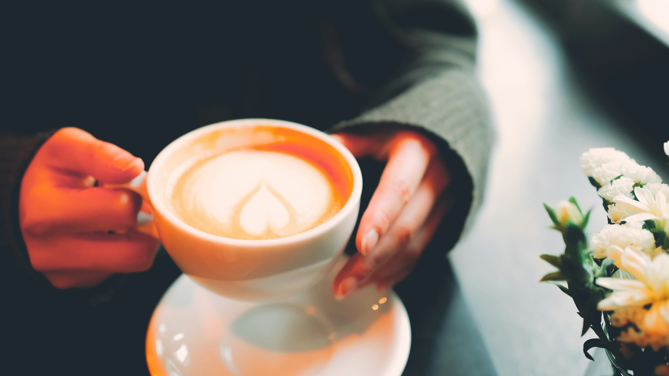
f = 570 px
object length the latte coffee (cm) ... 10.1
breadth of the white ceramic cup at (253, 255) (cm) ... 9.8
